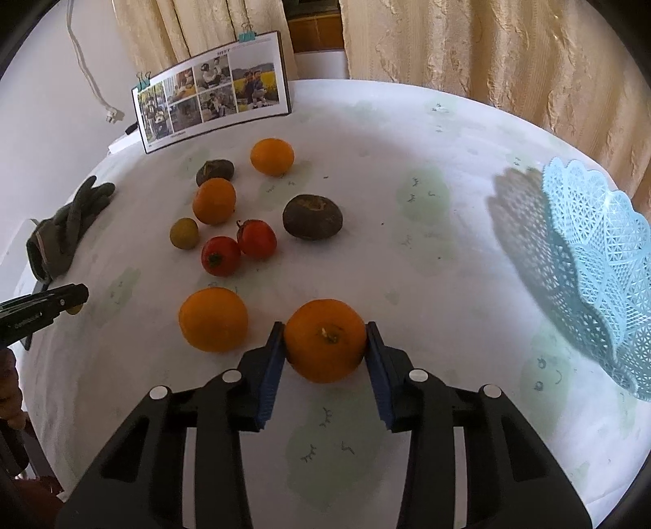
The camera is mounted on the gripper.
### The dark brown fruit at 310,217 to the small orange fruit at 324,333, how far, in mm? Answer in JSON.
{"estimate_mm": 85}

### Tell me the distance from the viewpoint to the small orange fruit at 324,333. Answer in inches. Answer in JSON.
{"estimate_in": 4.0}

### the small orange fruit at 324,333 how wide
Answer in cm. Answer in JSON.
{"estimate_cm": 3.5}

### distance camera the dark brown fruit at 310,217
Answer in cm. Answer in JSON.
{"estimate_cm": 16.0}

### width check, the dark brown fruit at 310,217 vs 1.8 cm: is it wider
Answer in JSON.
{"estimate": true}

